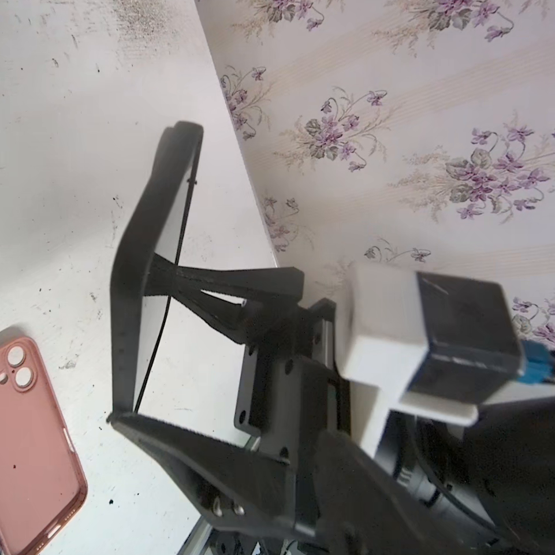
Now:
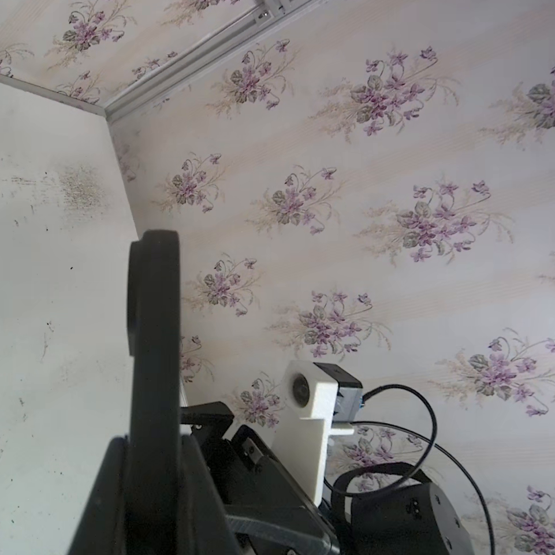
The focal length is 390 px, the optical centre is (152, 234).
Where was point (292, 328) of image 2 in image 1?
[433, 182]
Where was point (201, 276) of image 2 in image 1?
[301, 123]
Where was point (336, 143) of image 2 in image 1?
out of view
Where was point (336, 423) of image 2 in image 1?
moved
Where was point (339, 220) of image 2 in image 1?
[545, 9]
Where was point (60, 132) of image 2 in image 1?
out of view
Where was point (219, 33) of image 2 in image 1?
out of view
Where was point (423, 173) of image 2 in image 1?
out of view
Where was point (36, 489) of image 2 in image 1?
hidden
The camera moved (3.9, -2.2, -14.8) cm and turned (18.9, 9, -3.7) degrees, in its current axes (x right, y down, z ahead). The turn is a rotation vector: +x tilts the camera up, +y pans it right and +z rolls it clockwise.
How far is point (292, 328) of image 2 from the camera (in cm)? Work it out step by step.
In image 1: (433, 182)
Lens distortion: small, but non-square pixels can throw off triangulation
Estimated depth ~ 74.7 cm
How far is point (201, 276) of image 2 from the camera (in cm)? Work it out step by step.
In image 1: (301, 123)
Lens distortion: small, but non-square pixels can throw off triangulation
Estimated depth ~ 83.3 cm
